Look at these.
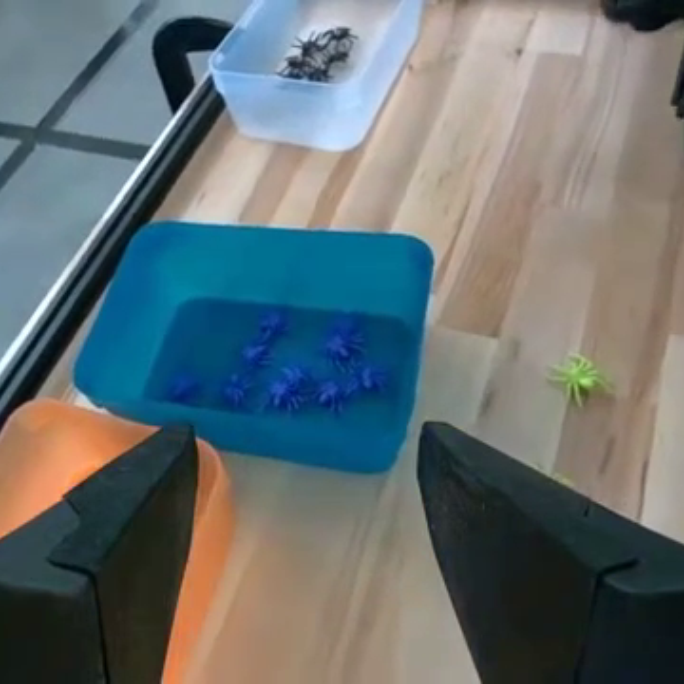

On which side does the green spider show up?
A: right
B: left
A
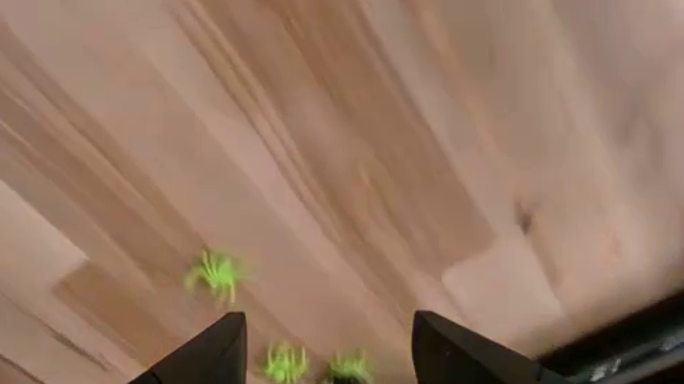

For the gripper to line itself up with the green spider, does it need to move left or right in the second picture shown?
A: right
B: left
B
